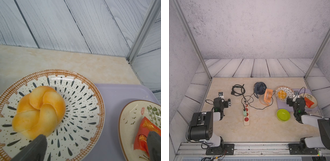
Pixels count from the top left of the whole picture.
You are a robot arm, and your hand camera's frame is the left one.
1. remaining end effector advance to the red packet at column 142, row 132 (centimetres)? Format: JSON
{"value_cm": 7.0}
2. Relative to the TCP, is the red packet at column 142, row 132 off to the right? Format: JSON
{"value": true}
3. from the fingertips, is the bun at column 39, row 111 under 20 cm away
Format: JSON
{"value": true}
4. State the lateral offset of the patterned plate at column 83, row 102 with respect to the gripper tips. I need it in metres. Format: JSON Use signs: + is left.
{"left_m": 0.021}
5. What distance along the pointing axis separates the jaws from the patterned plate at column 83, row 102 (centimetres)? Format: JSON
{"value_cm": 12.2}
